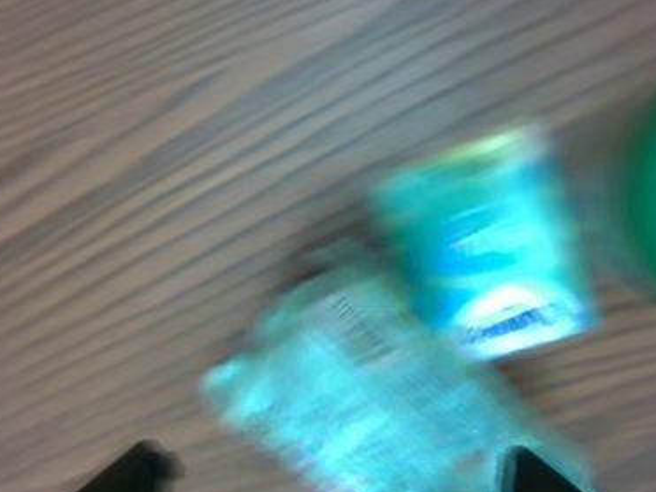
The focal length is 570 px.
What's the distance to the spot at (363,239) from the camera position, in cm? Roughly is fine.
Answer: 22 centimeters
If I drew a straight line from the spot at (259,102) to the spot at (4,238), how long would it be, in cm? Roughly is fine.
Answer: 11 centimeters
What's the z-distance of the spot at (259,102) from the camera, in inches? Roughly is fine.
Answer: 8 inches
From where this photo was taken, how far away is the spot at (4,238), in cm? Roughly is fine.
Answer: 23 centimeters
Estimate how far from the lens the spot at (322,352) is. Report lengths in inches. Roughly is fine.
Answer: 6 inches
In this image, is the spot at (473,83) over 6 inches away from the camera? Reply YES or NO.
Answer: YES
